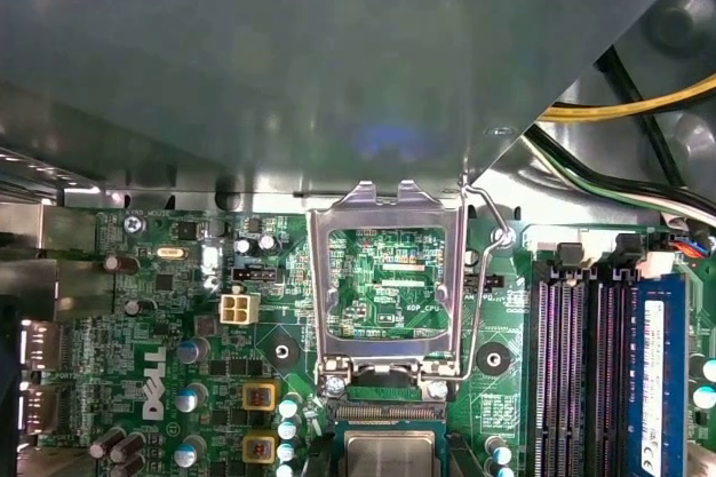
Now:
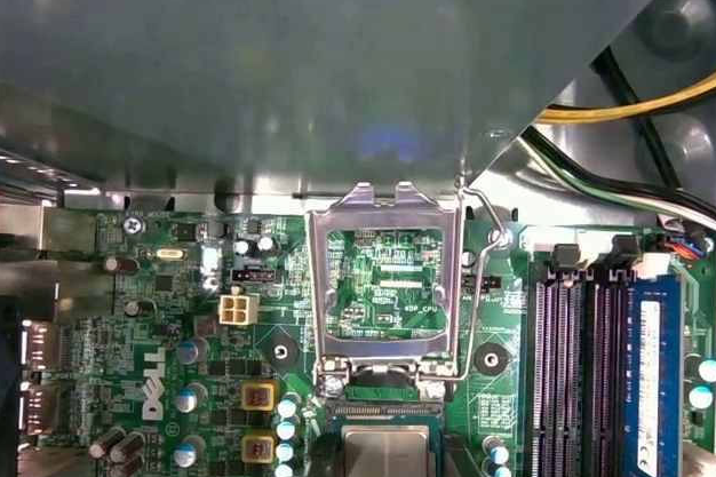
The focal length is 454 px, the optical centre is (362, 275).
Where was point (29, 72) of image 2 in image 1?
[27, 68]
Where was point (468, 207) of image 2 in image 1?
[470, 206]
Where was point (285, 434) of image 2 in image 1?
[286, 434]
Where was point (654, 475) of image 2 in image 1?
[658, 475]
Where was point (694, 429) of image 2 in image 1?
[698, 429]
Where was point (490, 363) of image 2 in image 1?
[492, 362]
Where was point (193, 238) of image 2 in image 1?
[194, 237]
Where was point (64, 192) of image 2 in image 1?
[64, 191]
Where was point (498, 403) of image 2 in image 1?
[500, 403]
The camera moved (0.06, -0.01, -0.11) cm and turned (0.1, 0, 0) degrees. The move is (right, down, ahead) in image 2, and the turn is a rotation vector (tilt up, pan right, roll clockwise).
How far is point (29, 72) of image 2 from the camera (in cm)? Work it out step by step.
Same point in image 1: (27, 68)
Lens distortion: small
With the camera's turn undone = (27, 68) rotated by (-0.1, 0, 0) degrees = (27, 69)
Parallax in y = 69 − 72 = -3 px, too small to triangulate
Depth ≈ 7.5 cm
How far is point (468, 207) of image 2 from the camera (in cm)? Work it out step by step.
Same point in image 1: (470, 206)
Lens distortion: small
With the camera's turn undone = (470, 206) rotated by (-0.1, 0, 0) degrees = (470, 207)
Parallax in x = 470 − 468 = 2 px, too small to triangulate
Depth ≈ 17.0 cm
